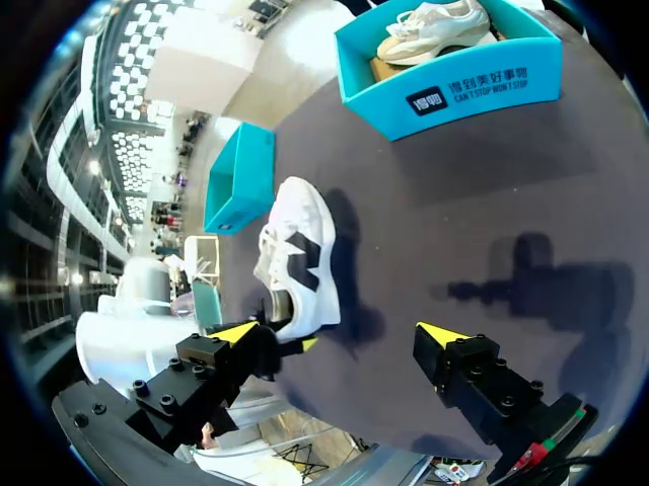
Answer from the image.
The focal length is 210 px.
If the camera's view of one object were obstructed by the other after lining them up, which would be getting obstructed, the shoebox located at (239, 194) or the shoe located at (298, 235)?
the shoebox

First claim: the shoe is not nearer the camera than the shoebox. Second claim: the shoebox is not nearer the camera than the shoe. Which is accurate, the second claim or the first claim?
the second claim

